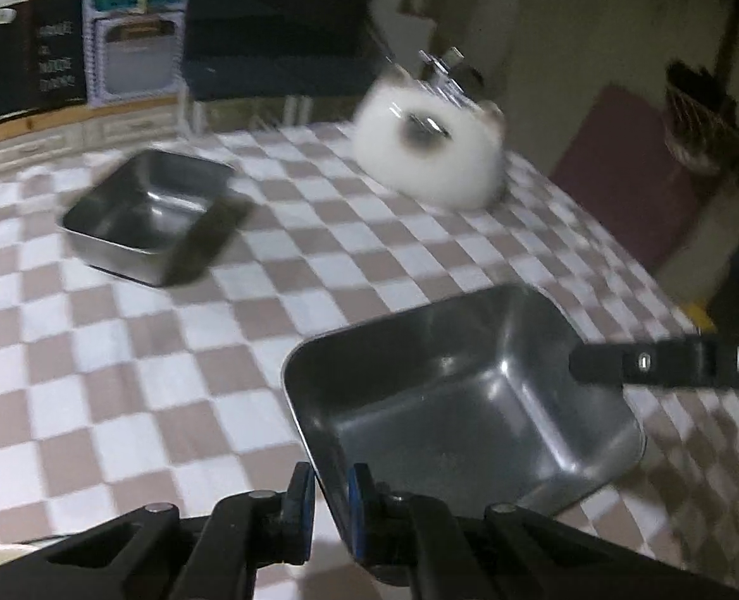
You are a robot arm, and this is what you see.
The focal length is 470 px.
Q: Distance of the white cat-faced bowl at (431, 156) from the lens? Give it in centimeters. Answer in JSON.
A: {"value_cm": 44.8}
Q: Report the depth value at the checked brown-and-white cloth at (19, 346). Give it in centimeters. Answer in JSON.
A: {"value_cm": 25.5}
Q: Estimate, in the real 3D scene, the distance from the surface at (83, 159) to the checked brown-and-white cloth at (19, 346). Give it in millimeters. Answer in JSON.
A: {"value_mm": 247}
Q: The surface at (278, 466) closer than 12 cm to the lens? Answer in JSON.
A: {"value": false}
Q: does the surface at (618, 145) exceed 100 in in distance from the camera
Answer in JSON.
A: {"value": false}
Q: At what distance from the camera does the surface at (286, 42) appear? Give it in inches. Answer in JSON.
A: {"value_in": 66.6}
